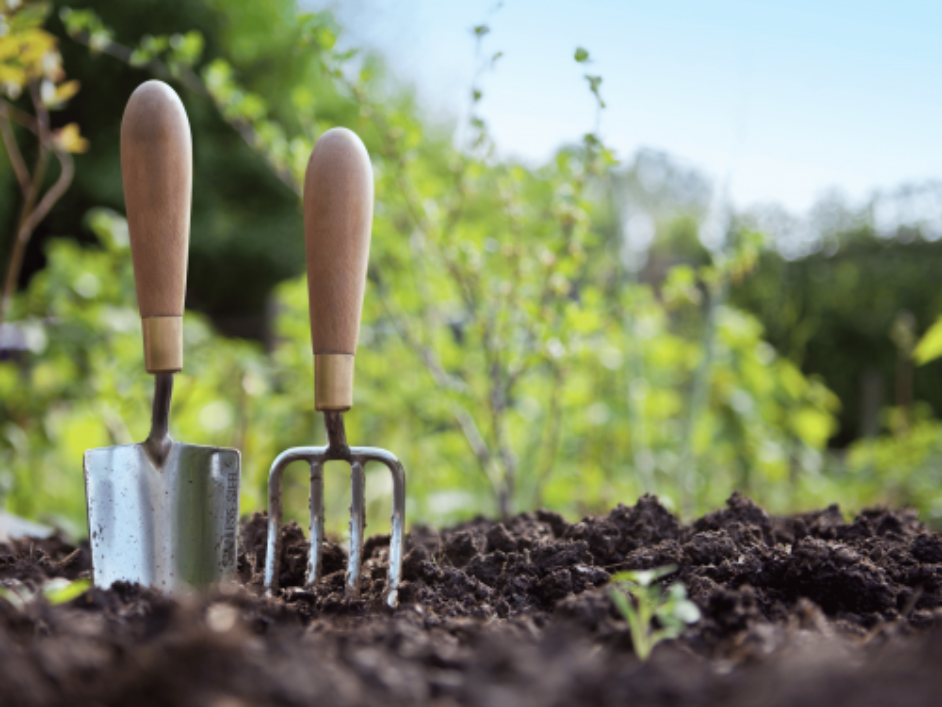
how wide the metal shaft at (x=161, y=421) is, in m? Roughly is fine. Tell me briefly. My estimate is 0.01 metres.
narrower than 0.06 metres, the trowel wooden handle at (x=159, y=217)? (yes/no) Yes
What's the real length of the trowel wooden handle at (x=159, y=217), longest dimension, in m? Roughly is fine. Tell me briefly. Maybe 0.15 metres.
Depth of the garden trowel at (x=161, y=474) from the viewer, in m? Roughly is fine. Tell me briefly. About 0.53 metres from the camera.
